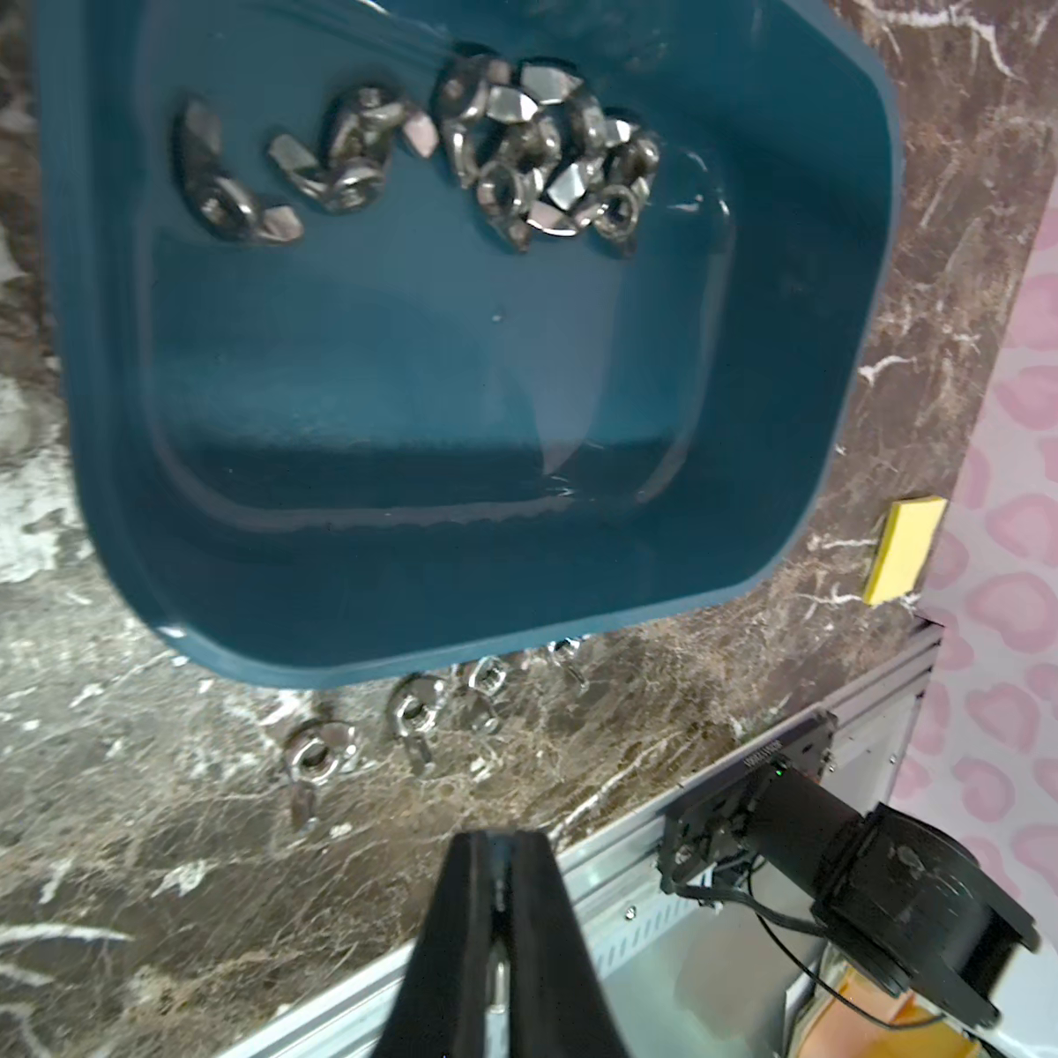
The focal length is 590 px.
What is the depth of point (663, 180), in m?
0.22
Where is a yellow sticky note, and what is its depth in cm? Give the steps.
Pixel: (915, 516)
Opposite edges: (887, 600), (921, 498)
Apparent size = sqrt((921 - 887)^2 + (600 - 498)^2) = 108 px
Physical size: about 8.0 cm
Depth = focal length * physical size / apparent size = 590 * 8.0 / 108 = 43.7 cm
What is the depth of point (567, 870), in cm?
33.9
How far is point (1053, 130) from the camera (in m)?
0.40
